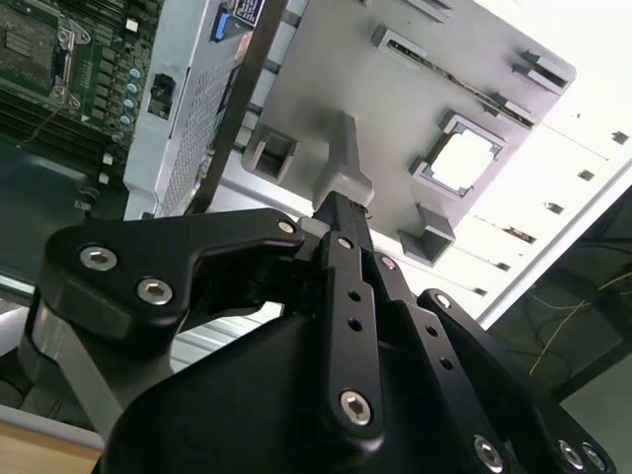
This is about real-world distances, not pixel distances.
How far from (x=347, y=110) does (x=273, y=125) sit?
0.067 meters

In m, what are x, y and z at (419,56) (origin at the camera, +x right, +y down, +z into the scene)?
(0.080, -0.136, 0.296)

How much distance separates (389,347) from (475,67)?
0.969ft

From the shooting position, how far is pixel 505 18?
29.7 centimetres

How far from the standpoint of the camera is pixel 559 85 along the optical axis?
0.296 meters

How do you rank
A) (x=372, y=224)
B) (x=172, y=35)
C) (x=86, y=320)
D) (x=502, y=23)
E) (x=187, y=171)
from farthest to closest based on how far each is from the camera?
(x=372, y=224)
(x=502, y=23)
(x=187, y=171)
(x=172, y=35)
(x=86, y=320)

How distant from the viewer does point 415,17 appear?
0.297m

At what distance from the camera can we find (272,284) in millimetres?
108

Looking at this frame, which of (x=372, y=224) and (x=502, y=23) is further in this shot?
(x=372, y=224)

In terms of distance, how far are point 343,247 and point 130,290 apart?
6.4 cm

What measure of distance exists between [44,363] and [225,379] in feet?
0.131

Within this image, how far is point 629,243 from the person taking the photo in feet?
4.070

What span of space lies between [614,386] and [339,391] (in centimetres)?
206.8

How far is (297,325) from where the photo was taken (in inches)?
3.42

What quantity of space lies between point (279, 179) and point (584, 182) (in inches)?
11.36

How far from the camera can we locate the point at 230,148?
34.8 cm

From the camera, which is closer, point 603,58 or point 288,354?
point 288,354

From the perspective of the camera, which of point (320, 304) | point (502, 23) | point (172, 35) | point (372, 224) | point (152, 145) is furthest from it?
point (372, 224)

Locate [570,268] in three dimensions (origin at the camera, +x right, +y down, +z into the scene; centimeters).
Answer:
(90.7, 11.8, 137.3)

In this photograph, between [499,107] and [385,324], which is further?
[499,107]

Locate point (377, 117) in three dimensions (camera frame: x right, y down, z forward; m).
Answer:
(0.055, -0.102, 0.337)

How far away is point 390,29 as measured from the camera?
29.8 centimetres

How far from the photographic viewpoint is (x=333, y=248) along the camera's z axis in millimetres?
113
